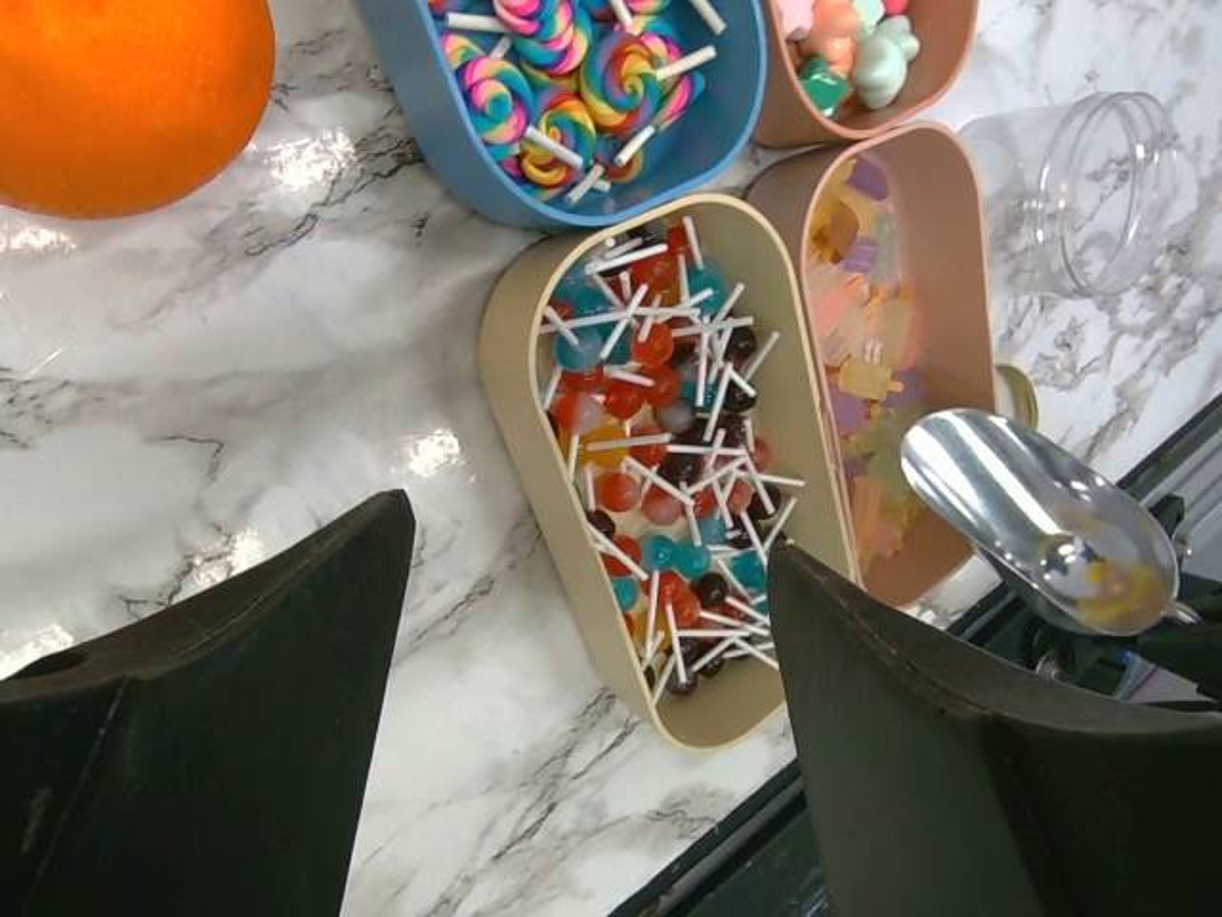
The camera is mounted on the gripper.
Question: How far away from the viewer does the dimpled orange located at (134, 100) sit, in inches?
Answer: Looks like 4.9 in.

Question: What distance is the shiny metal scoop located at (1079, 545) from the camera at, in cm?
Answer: Looks like 28.4 cm.

